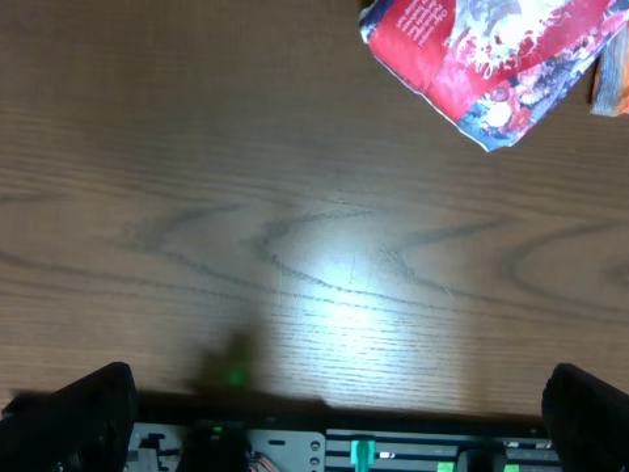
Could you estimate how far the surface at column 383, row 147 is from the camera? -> Roughly 32.3 cm from the viewpoint.
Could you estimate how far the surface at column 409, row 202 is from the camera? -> Roughly 33.6 cm from the viewpoint.
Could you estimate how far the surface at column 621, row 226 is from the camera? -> Roughly 33.1 cm from the viewpoint.
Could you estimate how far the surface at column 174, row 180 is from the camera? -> Roughly 34.3 cm from the viewpoint.
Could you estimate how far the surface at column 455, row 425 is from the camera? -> Roughly 40.1 cm from the viewpoint.
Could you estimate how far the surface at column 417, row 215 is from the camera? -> Roughly 33.9 cm from the viewpoint.
